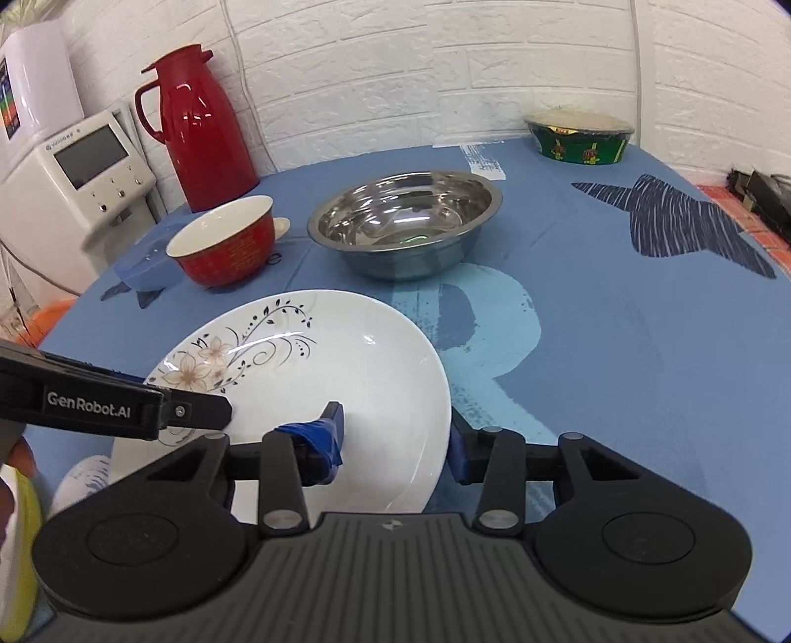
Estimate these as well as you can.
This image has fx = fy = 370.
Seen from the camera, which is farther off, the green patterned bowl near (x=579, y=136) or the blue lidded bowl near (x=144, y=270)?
The green patterned bowl, it's more distant.
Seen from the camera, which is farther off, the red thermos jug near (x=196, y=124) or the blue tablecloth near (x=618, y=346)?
The red thermos jug, it's more distant.
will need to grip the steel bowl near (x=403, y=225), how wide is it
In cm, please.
Best guess: 12 centimeters.
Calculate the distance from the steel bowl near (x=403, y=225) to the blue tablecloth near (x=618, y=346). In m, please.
Estimated: 0.19 meters.
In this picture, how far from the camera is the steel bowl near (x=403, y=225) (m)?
About 0.30 meters.
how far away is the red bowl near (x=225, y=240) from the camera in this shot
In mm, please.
It's 261 millimeters away.
